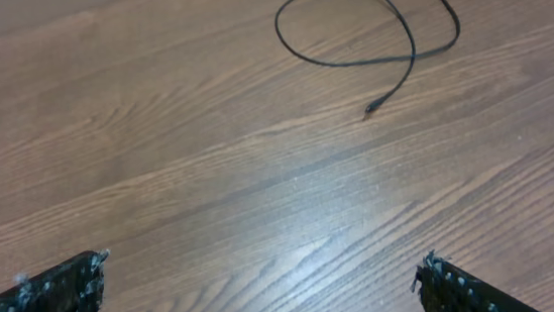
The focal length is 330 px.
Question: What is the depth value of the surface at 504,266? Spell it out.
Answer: fourteen inches

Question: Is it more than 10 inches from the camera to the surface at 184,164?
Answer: yep

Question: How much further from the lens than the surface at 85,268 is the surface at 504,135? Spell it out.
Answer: thirteen inches

